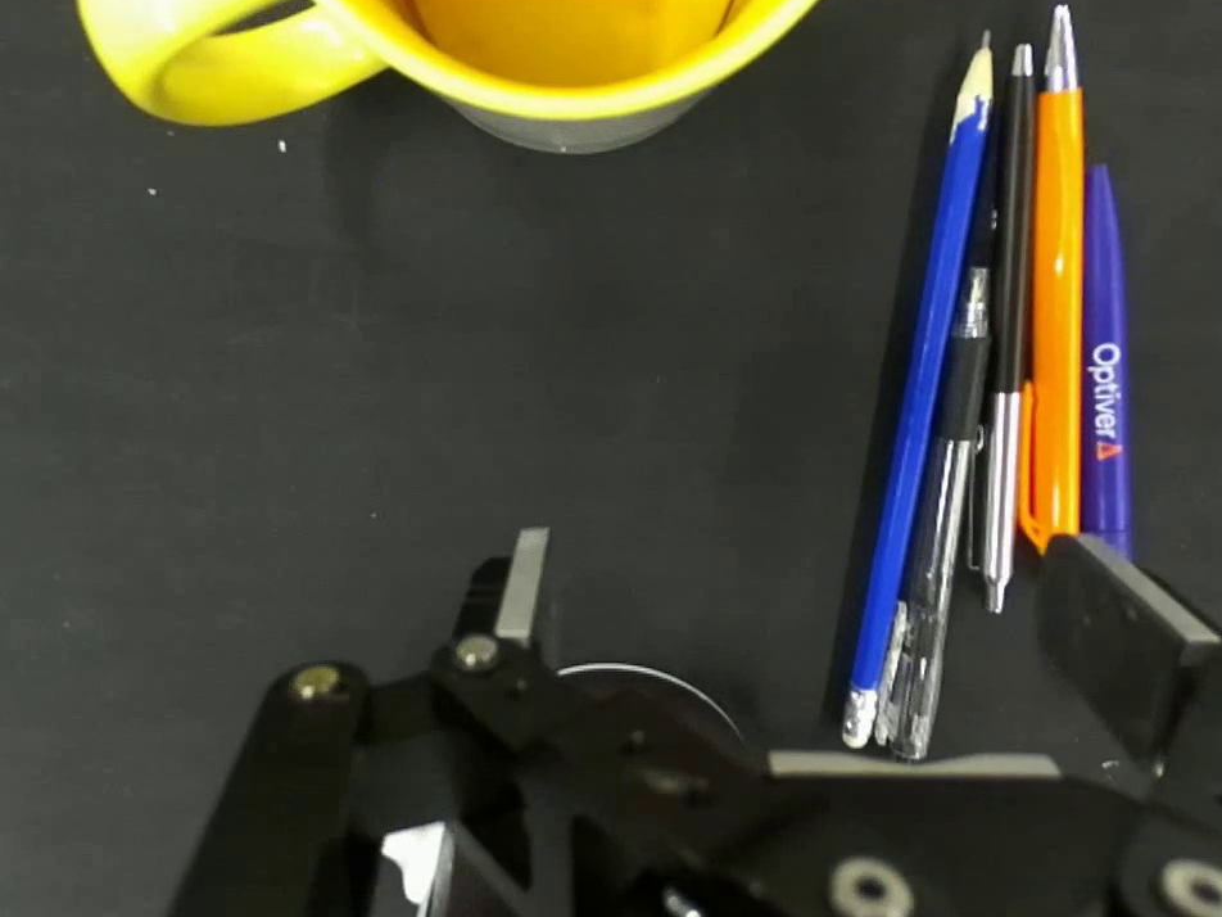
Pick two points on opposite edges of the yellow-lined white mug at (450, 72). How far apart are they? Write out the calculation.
True span ≈ 8.8 cm
Edge pixels: (108, 72), (732, 72)
Span in the image = 732 - 108 = 624 px
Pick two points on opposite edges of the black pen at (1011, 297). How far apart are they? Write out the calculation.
True span ≈ 13.8 cm
Edge pixels: (995, 612), (1024, 45)
Span in the image = √((1024 - 995)² + (612 - 45)²) = 568 px
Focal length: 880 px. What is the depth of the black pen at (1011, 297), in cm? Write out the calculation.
Depth = focal length × true span / span in the image = 880 × 13.8 / 568 = 21.4 cm
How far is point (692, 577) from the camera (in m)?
0.23
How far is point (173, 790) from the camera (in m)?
0.24
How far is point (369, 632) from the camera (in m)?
0.23
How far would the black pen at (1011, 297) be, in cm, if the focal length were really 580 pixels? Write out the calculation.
Depth = focal length × true span / span in the image = 580 × 13.8 / 568 = 14.1 cm
